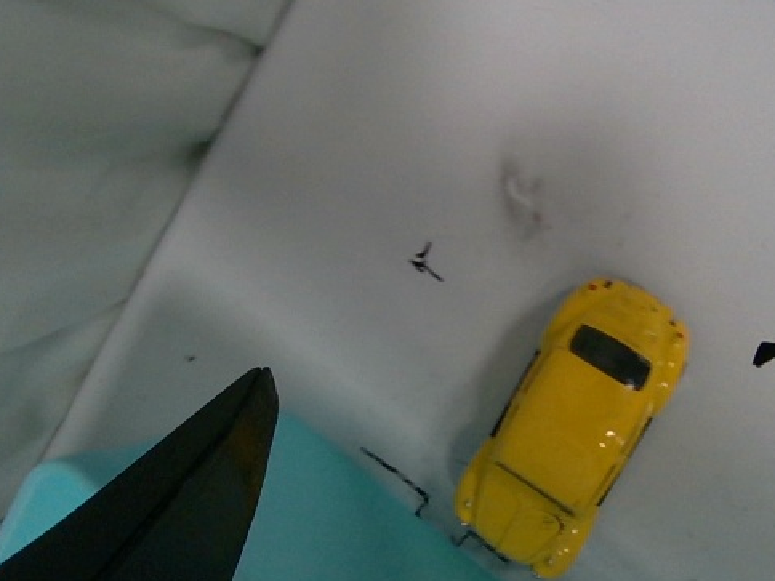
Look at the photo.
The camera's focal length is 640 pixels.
Measured side to side, is the toy larger than 20 millimeters?
[A] Yes
[B] No
A
how long the toy in real life
[A] 63 millimeters
[B] 101 millimeters
[C] 162 millimeters
B
